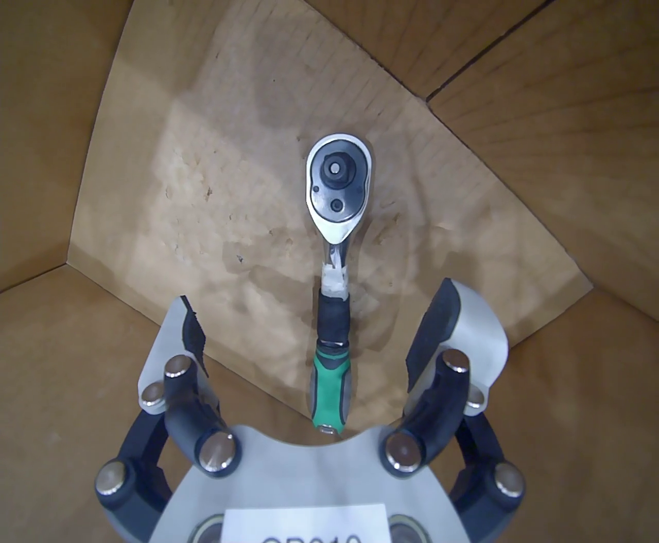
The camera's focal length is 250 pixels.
Does the spot at <264, 525> appear deeper in the image than the spot at <49, 214>? Return a boolean. False
What's the range from the camera to the spot at <61, 114>? Reply in plain English. I'd estimate 6.0 in.
how far apart the spot at <49, 214> and the spot at <264, 525>
Reply in plain English. It's about 10.6 in.
